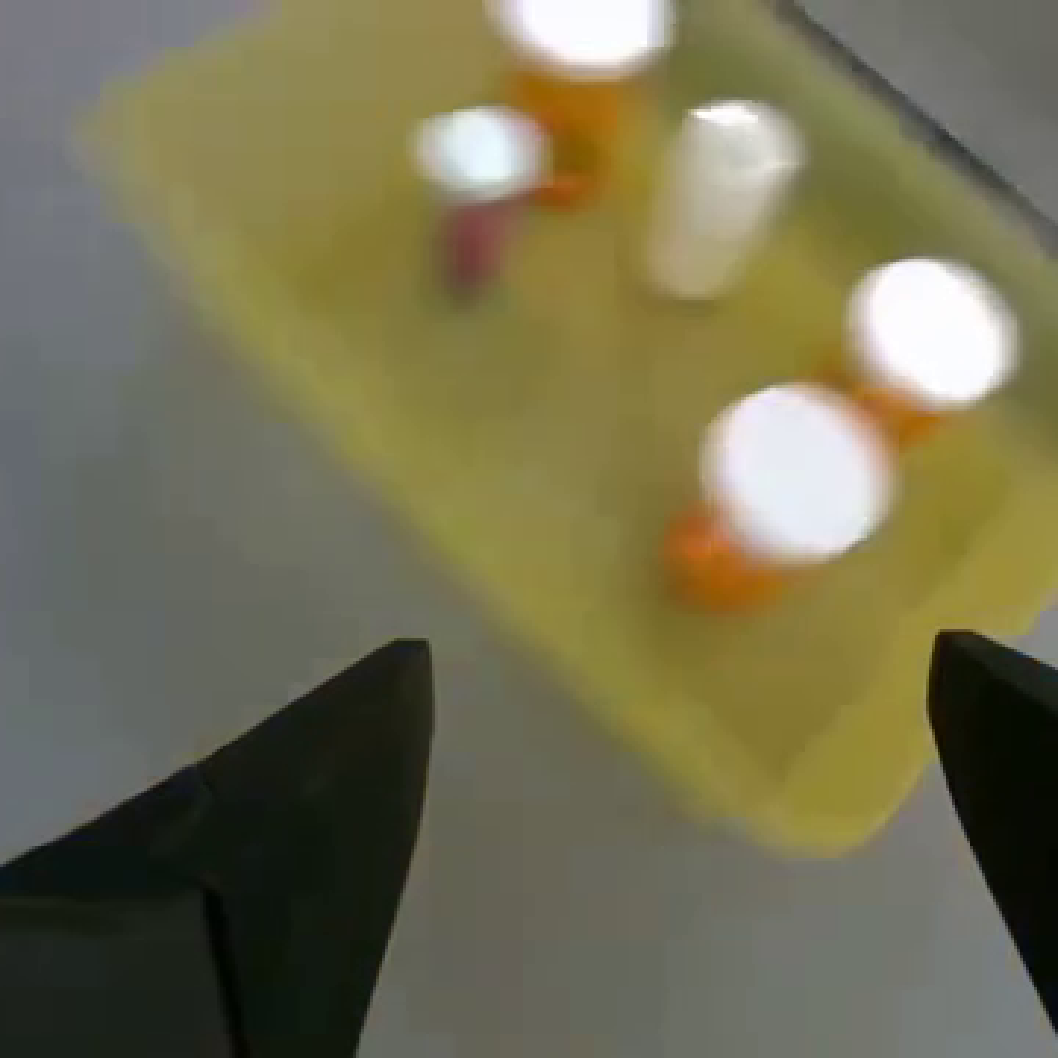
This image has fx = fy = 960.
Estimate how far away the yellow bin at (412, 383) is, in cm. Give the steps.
Real span ≈ 19.7 cm
Edges: (426, 542), (842, 71)
Span in pixels = sqrt((842 - 426)^2 + (542 - 71)^2) = 628 px
Depth = focal length * real span / span in pixels = 960 * 19.7 / 628 = 30.1 cm
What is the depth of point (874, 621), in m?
0.295
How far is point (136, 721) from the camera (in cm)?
23.7
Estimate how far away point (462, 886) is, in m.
0.242
